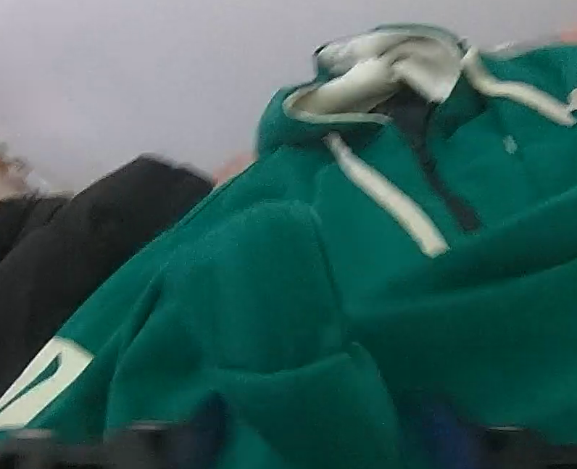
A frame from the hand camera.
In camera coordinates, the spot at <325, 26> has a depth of 1.41m.
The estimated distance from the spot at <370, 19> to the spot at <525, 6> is 0.45m.
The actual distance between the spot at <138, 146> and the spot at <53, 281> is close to 1.15m.
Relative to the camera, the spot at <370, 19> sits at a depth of 1.39m.
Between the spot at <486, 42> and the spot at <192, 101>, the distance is 0.87m.
